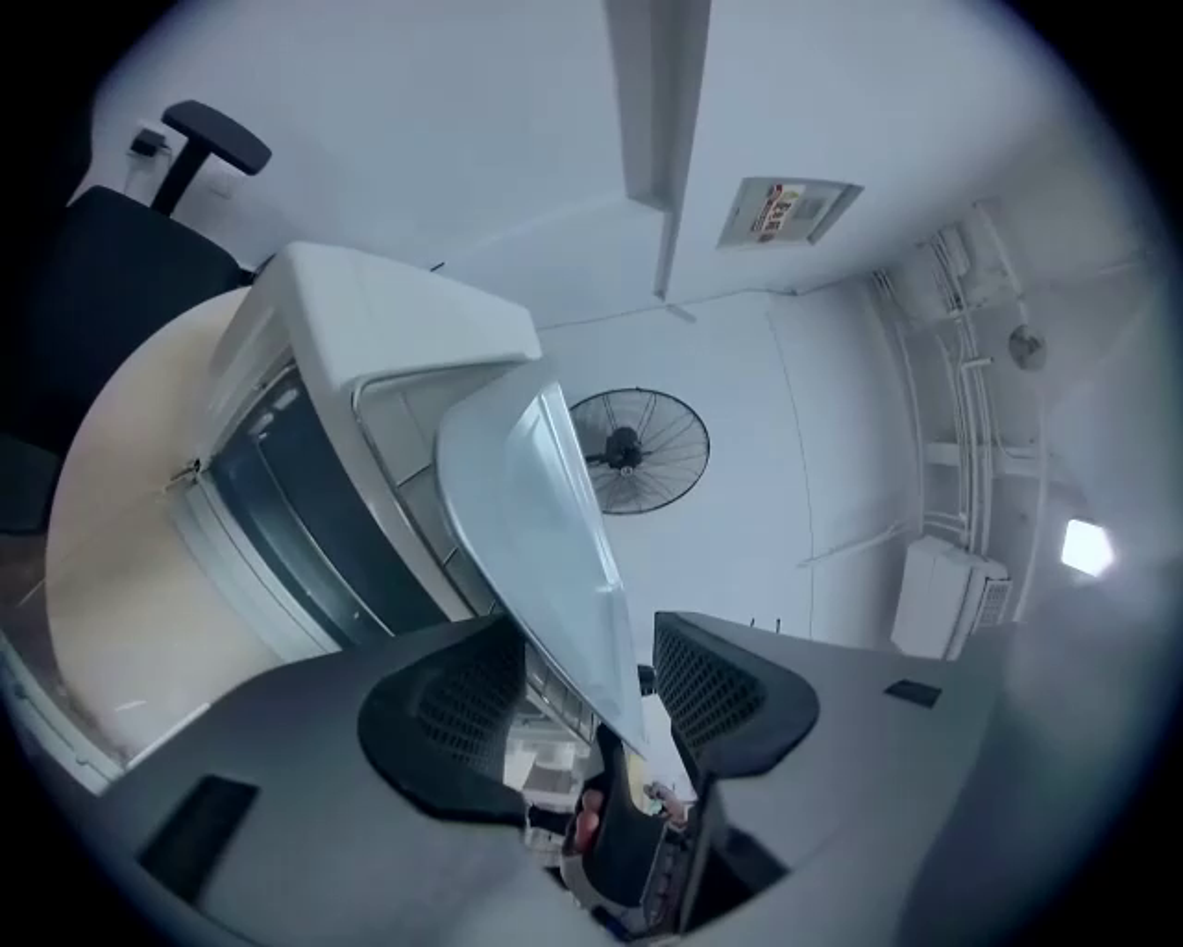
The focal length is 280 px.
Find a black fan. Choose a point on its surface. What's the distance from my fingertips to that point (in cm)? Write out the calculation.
Where the fingertips would meet: at (611, 601), depth ≈ 11.0 cm
Black fan: at (647, 444), depth ≈ 131.4 cm
Forward = object depth - fingertip depth = 131.4 - 11.0 = 120.4 cm
Right of the fingertips ≈ 25.9 cm
Down from the fingertips ≈ -19.3 cm
Distance = √(forward² + right² + down²) = √(120.4² + 25.9² + (-19.3)²) = 124.7 cm
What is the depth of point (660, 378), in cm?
154.8
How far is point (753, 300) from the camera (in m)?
1.424
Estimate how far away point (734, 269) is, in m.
1.166
